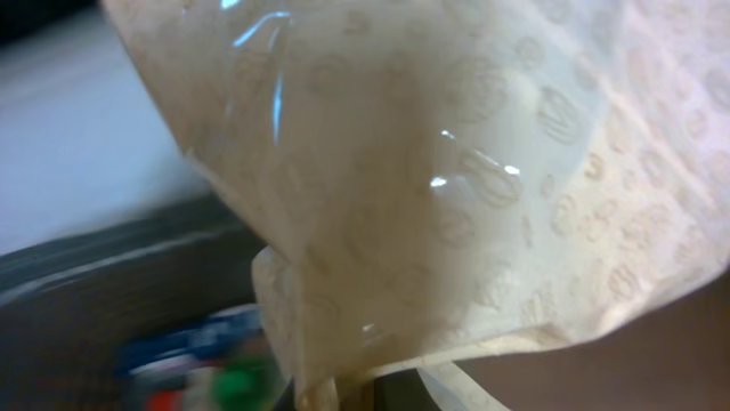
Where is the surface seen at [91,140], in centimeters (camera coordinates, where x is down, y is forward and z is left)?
(-8.0, 46.7, 34.4)

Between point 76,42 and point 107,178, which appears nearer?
point 76,42

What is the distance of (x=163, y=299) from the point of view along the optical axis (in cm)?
55.0

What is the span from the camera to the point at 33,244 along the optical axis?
0.48m

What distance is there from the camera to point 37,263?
0.45 meters

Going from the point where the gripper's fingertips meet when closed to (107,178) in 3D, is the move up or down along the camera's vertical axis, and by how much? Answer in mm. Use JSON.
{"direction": "up", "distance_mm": 69}

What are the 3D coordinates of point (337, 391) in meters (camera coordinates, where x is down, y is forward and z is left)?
(0.032, 0.062, 0.004)

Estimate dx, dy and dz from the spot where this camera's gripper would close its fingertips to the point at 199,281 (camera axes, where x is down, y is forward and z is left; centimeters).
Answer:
(7.7, 43.7, 23.4)

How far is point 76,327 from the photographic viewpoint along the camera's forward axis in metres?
0.52

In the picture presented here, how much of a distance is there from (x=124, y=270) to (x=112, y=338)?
0.13m

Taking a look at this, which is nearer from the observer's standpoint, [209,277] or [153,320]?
[209,277]

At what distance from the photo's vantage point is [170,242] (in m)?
0.47

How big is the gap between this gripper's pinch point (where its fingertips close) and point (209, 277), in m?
0.49

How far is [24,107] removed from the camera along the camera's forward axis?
0.43m

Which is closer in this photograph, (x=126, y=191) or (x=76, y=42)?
(x=76, y=42)

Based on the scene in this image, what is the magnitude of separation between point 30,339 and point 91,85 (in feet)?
1.09

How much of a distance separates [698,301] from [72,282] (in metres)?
0.82

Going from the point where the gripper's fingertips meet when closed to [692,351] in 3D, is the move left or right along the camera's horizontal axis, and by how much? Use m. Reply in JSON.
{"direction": "right", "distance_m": 0.403}

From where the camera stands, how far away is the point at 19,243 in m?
0.48

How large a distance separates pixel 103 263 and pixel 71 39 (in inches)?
10.48

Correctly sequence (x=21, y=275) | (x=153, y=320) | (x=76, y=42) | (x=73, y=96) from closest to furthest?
(x=76, y=42), (x=73, y=96), (x=21, y=275), (x=153, y=320)

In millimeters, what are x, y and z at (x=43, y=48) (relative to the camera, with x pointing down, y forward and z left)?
(-163, 384, 333)

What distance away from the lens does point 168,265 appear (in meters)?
0.50

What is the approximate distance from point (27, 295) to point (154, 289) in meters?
0.14

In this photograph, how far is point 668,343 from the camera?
45.7 cm

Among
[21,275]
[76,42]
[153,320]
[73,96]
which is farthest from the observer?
[153,320]

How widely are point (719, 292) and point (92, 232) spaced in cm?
82.5
